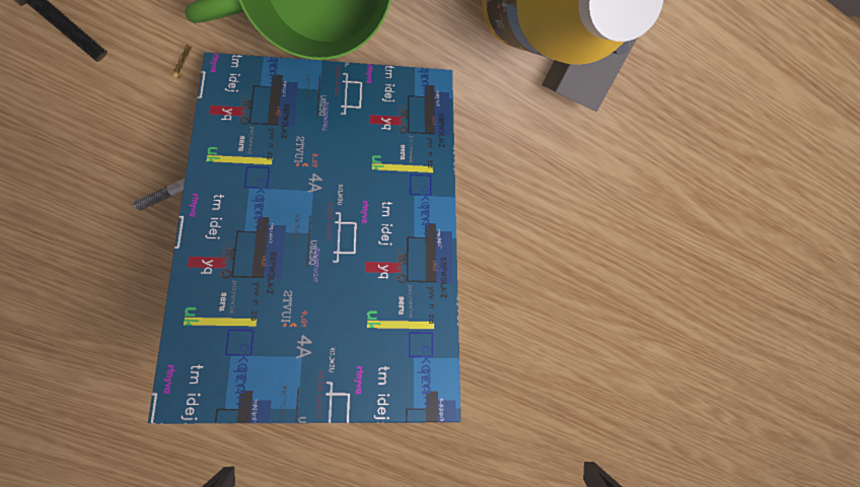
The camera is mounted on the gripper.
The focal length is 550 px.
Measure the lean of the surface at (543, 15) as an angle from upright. 26°
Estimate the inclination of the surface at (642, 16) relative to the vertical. 90°
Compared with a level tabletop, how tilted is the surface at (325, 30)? 0°
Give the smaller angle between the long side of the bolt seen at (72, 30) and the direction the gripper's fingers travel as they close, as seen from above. 46°
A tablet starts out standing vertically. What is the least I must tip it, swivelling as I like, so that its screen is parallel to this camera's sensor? 66°
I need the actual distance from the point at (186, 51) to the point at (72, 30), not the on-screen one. 0.064 m
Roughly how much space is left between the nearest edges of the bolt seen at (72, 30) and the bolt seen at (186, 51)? 0.037 m
